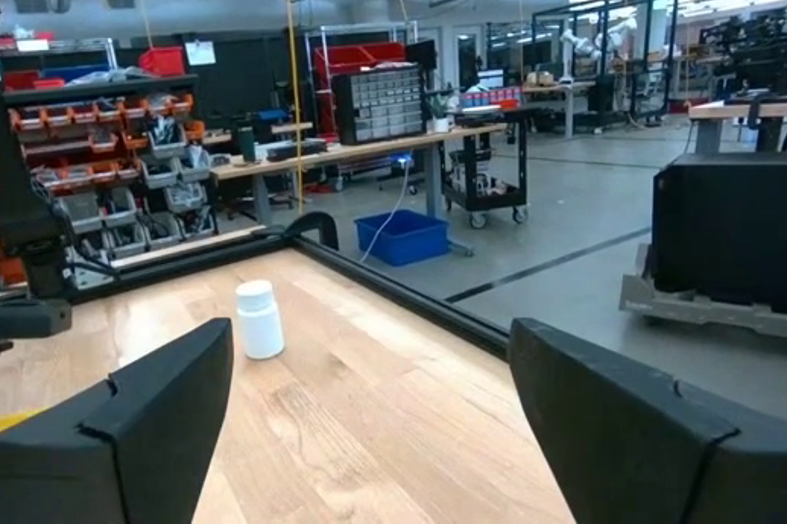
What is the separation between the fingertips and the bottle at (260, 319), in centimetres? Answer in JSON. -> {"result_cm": 37.1}
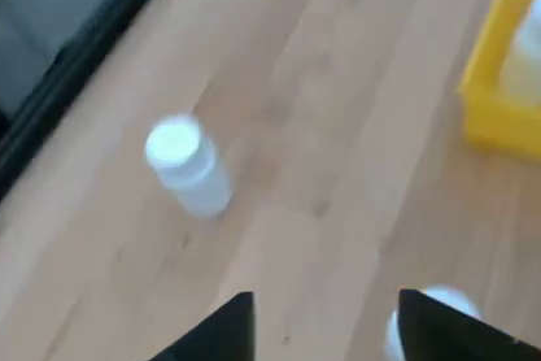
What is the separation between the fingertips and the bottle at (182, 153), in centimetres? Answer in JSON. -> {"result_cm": 17.0}
